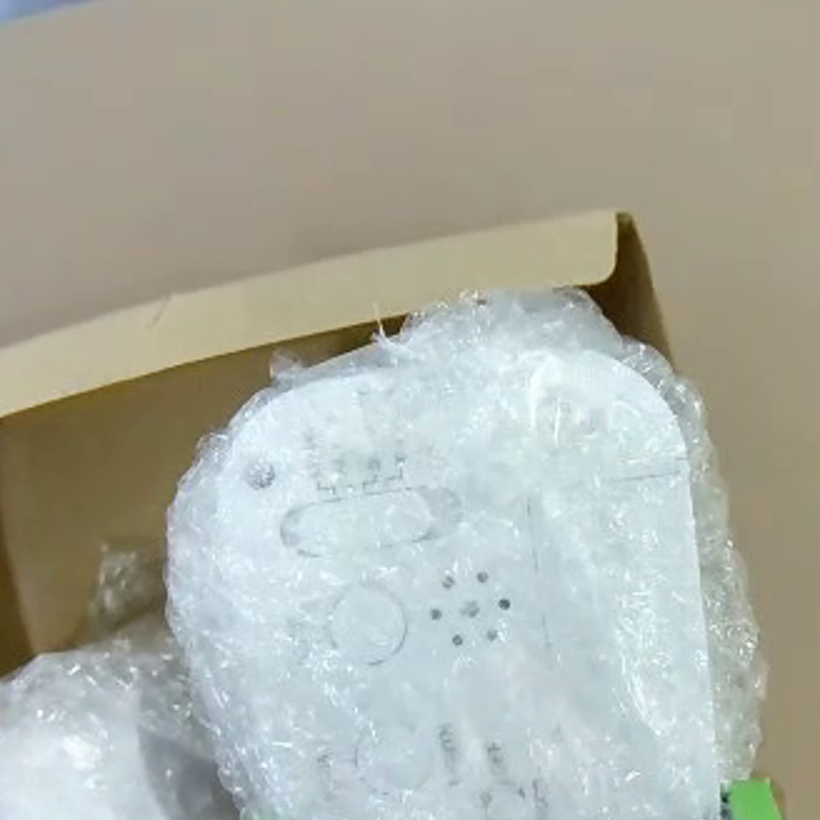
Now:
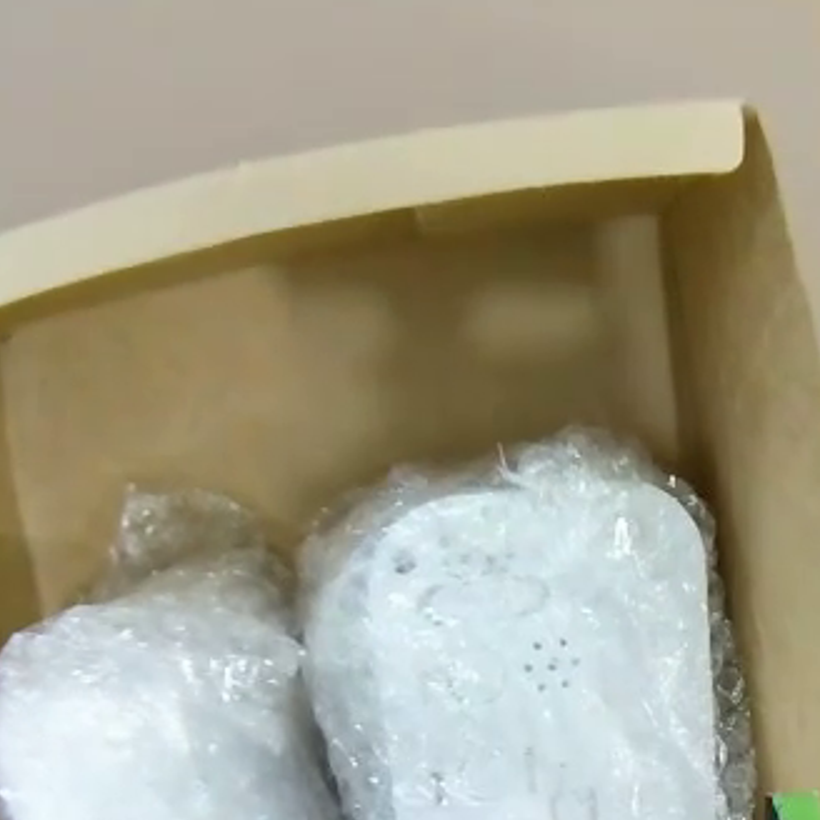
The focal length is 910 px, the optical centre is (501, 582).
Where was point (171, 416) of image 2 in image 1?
[145, 496]
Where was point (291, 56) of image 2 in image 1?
[240, 156]
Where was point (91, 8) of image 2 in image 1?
[57, 113]
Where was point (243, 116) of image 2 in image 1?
[199, 215]
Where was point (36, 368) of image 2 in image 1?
[22, 455]
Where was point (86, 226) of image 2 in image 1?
[47, 353]
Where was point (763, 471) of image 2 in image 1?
hidden
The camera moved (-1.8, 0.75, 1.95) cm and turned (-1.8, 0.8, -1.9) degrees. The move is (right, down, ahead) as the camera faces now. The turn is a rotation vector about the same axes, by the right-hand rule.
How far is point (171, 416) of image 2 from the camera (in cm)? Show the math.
Match in image 1: (145, 496)
Lens distortion: too large to triangulate
Estimated depth ≈ 22.1 cm
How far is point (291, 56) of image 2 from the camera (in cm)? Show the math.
Match in image 1: (240, 156)
Lens distortion: too large to triangulate
Estimated depth ≈ 20.7 cm
